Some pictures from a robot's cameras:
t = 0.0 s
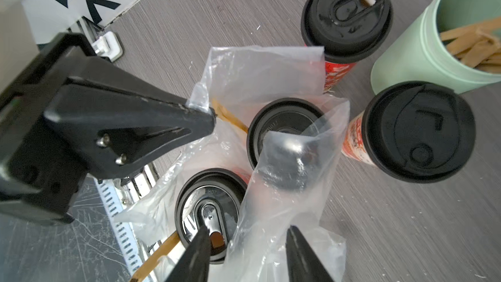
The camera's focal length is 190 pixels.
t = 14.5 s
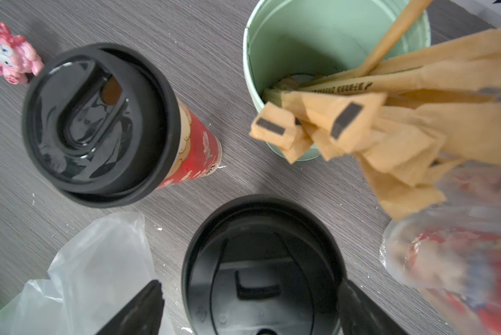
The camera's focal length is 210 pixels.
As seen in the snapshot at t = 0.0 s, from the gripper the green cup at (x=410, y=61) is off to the right.
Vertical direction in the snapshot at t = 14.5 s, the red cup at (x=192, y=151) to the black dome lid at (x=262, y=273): down.
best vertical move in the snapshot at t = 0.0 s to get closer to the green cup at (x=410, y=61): up
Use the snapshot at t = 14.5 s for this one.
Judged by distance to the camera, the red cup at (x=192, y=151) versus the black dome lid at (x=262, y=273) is farther.
